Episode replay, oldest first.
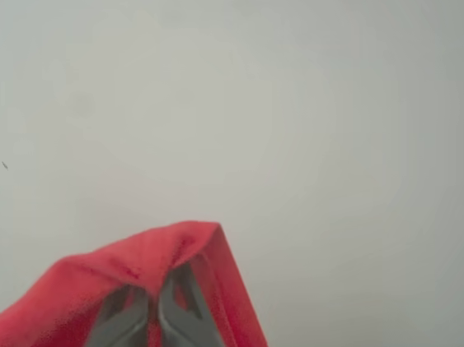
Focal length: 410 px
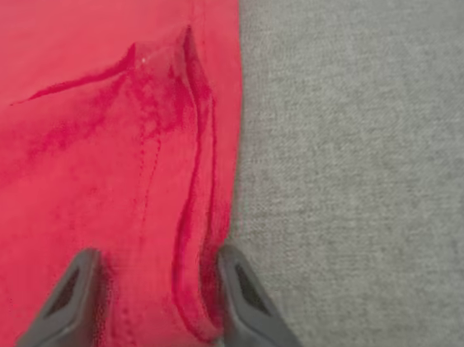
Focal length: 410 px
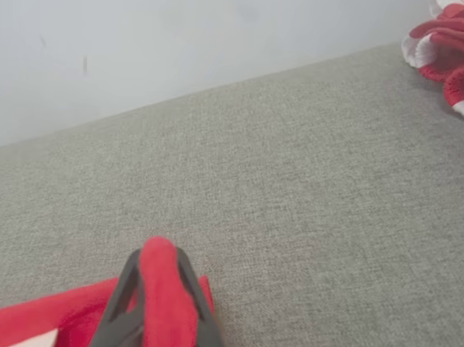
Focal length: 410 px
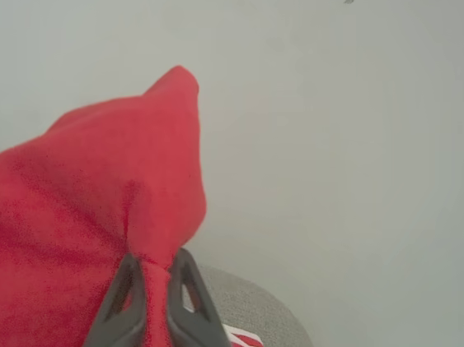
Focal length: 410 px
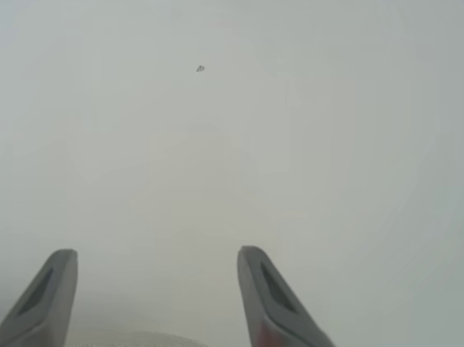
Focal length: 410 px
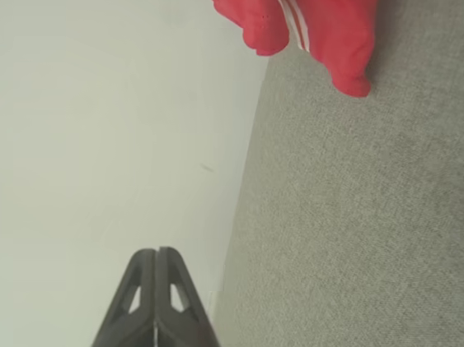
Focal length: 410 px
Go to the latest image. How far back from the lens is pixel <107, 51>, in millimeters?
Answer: 513
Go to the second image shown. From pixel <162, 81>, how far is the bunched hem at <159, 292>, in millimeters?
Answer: 72
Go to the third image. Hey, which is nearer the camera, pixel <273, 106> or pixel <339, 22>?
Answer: pixel <273, 106>
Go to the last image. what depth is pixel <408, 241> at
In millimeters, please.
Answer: 184
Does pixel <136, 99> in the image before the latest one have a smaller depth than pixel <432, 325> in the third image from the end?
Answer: Yes
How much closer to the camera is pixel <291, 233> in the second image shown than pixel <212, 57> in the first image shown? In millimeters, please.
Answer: 268
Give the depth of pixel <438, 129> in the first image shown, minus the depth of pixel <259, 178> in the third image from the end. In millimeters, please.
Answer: -75
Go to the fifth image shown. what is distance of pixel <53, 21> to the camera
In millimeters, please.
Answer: 321
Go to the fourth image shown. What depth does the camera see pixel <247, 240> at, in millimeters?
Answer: 485
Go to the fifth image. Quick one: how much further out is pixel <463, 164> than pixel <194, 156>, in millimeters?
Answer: 89
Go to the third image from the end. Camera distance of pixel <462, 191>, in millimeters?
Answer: 465
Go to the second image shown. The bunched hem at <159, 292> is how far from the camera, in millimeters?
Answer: 92
